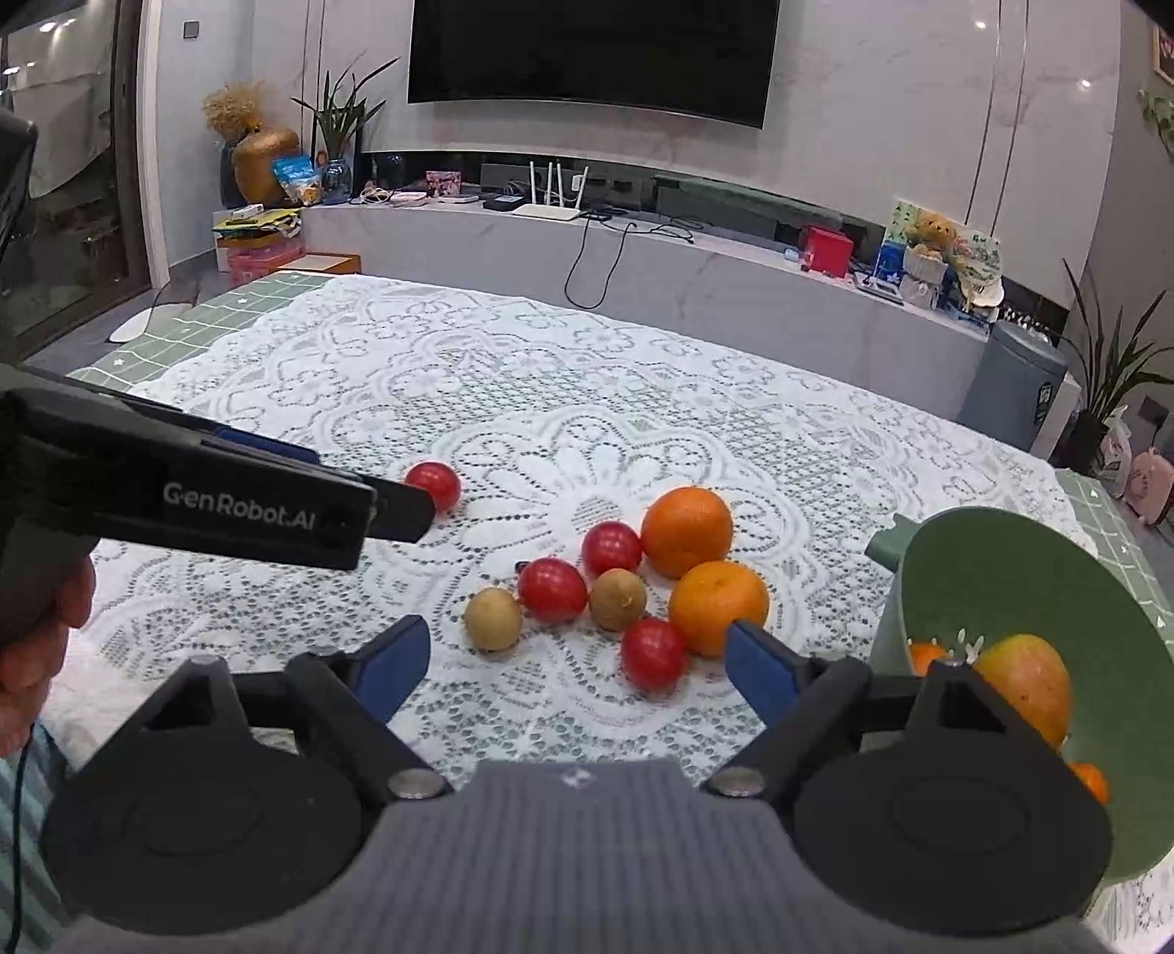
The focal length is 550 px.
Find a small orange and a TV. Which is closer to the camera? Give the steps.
Small orange: at (715, 594), depth ≈ 22.7 cm
TV: at (698, 57), depth ≈ 118.9 cm
Comparison: 22.7 < 118.9
Closer: small orange
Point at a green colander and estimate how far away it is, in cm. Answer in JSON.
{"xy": [992, 574], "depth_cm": 22.5}
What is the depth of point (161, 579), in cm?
23.5
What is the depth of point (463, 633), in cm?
23.9
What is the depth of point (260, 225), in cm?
161.7
